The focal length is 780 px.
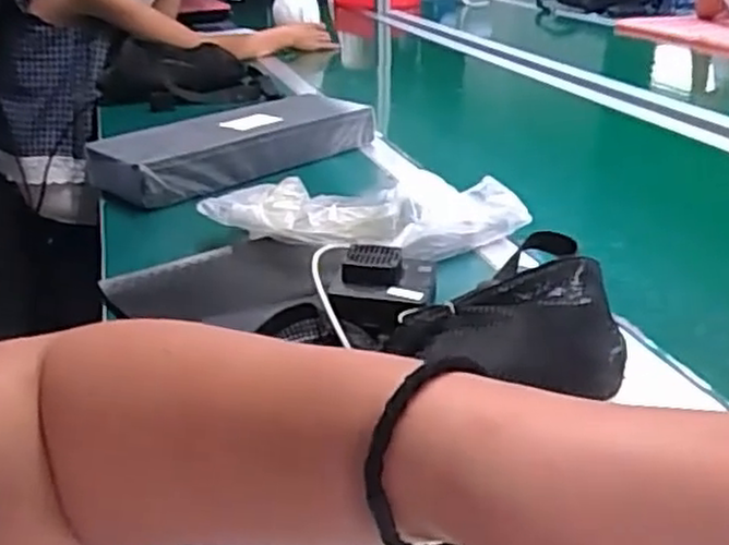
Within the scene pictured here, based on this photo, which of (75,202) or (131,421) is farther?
(75,202)

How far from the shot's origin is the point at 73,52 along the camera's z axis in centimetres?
158.1

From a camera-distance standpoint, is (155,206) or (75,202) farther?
(75,202)

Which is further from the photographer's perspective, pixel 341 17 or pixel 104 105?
pixel 341 17

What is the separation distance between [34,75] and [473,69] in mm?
944

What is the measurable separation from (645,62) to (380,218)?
6.260ft

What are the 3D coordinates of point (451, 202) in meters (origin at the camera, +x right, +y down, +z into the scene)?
(0.087, -0.071, 0.783)

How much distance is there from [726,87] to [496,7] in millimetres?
846

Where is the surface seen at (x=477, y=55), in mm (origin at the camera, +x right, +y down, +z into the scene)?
(253, -488, 1751)

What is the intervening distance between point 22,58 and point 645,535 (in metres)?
1.683

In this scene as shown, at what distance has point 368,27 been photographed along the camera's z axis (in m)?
2.462

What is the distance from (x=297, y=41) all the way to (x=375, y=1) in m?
0.773

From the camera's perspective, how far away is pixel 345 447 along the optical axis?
0.193 m

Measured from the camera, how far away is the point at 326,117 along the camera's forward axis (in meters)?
1.053

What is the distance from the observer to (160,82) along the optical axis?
1.412 metres

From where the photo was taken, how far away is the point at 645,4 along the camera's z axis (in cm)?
225.5

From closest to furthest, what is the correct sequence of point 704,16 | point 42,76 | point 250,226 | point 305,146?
point 250,226 < point 305,146 < point 42,76 < point 704,16

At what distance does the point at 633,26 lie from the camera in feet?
6.906

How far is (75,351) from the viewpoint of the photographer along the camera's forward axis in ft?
0.922

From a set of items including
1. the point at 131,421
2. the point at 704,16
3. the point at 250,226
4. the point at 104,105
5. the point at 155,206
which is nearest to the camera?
the point at 131,421

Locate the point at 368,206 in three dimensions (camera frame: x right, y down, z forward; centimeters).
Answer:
(0.4, -6.7, 79.2)

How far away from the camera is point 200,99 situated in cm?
138.8

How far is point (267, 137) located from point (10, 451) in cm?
74.3
